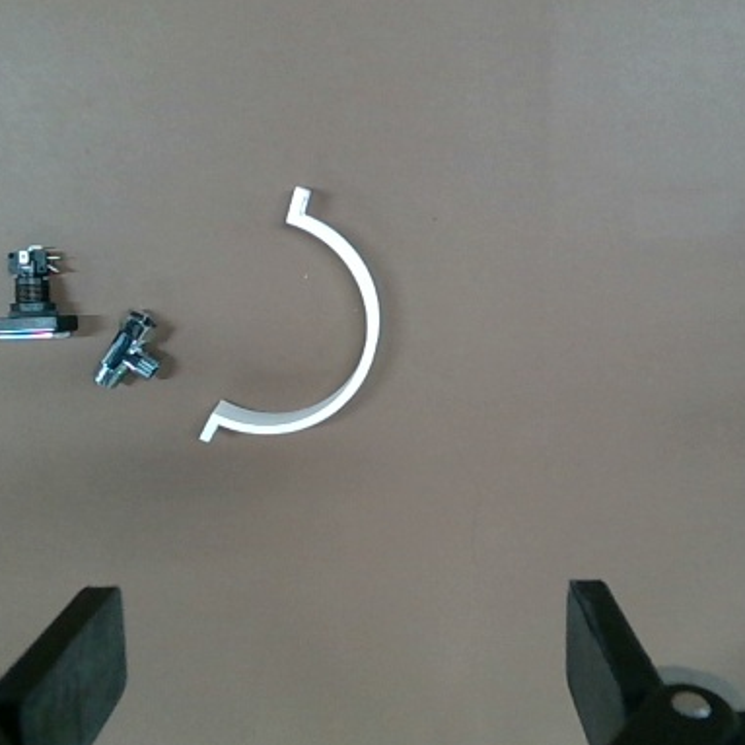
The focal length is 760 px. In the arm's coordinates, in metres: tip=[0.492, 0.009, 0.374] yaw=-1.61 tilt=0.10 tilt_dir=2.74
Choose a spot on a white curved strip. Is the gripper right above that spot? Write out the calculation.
White curved strip: pixel (228, 415)
Spot straight below the gripper: (402, 303)
Gap right in the image ~ -0.128 m
Gap up in the image ~ -0.078 m
Image right, in the arm's axes = (cos(yaw), sin(yaw)) = (cos(-1.61), sin(-1.61)) = (-0.039, -0.999)
Image up, in the arm's axes = (-sin(yaw), cos(yaw)) = (0.999, -0.039)
Move = gap right * image right + gap up * image up = -0.128 * (-0.039, -0.999) + (-0.078) * (0.999, -0.039) = (-0.073, 0.131) m
Target = tip + move = (0.492, 0.009) + (-0.073, 0.131) = (0.419, 0.140) m
Length of the move = sqrt((-0.073)**2 + 0.131**2) = 0.150 m
Lined up (within 0.02 m)? 0.150 >= 0.02, so no
